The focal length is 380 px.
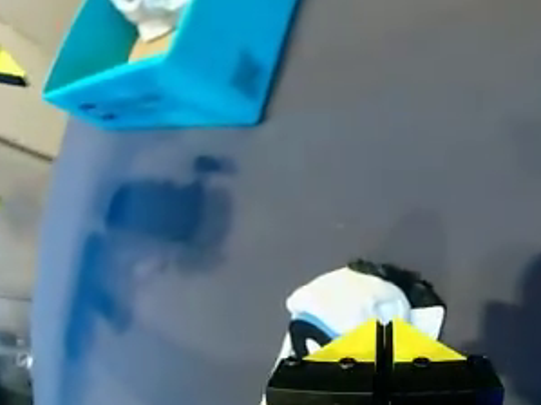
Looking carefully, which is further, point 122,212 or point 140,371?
point 122,212

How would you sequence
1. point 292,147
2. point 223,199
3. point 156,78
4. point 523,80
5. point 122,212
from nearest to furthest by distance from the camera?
1. point 523,80
2. point 156,78
3. point 292,147
4. point 223,199
5. point 122,212

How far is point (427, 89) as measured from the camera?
304 millimetres

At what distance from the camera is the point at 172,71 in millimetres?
312

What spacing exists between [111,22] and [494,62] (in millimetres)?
612

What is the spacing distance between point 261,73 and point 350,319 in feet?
0.943

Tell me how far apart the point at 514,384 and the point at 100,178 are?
619 mm

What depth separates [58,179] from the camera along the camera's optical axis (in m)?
0.713

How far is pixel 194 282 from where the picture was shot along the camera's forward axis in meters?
0.416

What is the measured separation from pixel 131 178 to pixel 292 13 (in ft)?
1.035

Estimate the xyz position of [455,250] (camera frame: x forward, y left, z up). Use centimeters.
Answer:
(26.6, -13.9, -3.9)

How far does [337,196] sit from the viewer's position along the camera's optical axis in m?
0.334

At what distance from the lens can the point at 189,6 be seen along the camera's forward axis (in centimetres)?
30.2

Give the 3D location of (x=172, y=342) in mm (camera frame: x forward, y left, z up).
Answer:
(422, 124, -162)

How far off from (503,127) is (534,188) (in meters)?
0.058

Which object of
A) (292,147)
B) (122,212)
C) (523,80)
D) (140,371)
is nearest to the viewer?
(523,80)

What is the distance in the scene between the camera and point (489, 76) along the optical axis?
0.895 ft

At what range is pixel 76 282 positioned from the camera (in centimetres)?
58.7

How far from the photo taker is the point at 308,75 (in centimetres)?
38.5

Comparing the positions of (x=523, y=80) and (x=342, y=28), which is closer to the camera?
(x=523, y=80)

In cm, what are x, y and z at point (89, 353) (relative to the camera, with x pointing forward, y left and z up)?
(53.6, 30.9, -23.7)

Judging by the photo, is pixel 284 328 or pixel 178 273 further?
pixel 178 273

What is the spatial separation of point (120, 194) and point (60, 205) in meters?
0.244
